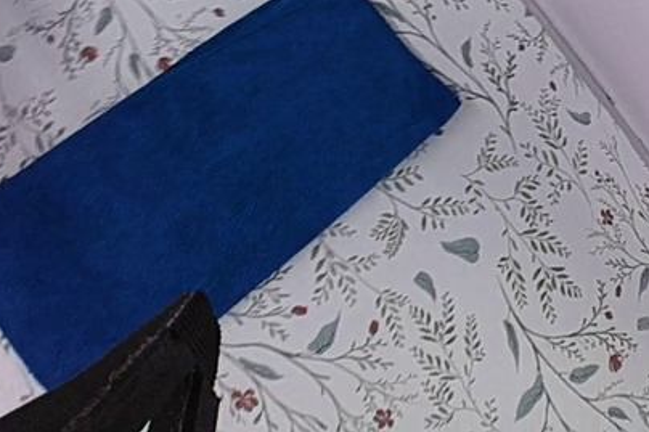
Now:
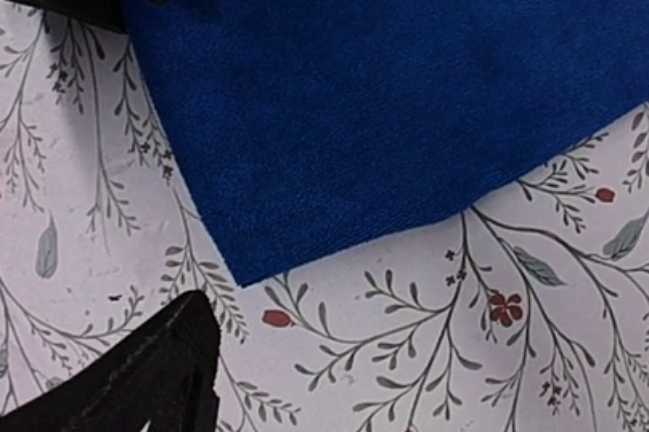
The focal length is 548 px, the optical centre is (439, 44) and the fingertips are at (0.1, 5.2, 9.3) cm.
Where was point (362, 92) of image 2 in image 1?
[106, 278]
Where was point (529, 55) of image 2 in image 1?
[215, 227]
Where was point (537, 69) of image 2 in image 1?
[222, 236]
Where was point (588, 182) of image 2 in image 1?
[283, 304]
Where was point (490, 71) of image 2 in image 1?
[189, 245]
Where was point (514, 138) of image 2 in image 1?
[215, 288]
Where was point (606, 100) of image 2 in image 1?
[279, 246]
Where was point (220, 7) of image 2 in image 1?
[7, 236]
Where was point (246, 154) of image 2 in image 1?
[47, 330]
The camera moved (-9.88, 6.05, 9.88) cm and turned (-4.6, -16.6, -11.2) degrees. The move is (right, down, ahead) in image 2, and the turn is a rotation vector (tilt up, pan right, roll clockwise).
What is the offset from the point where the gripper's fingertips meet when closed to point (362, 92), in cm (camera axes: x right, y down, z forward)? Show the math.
Same point in image 1: (106, 278)
Lens distortion: too large to triangulate
Depth by eye: about 21.4 cm
Right of the camera = (x - centre x) * depth / focal length = (362 - 439) * 21.4 / 548 = -3.0 cm
Down from the camera = (y - centre y) * depth / focal length = (92 - 44) * 21.4 / 548 = 1.9 cm
From the fingertips = (right, down, depth) - fingertips = (-3.0, 1.9, 21.4) - (0.1, 5.2, 9.3) = (-3.1, -3.3, 12.1) cm
If I closed now, would that point be between the fingertips? no
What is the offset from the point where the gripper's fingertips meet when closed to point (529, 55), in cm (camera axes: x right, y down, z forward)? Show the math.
Same point in image 1: (215, 227)
Lens distortion: too large to triangulate
Depth by eye: about 23.5 cm
Right of the camera = (x - centre x) * depth / focal length = (529 - 439) * 23.5 / 548 = 3.9 cm
Down from the camera = (y - centre y) * depth / focal length = (55 - 44) * 23.5 / 548 = 0.5 cm
From the fingertips = (right, down, depth) - fingertips = (3.9, 0.5, 23.5) - (0.1, 5.2, 9.3) = (3.8, -4.7, 14.2) cm
If I closed now, would that point be between the fingertips? no
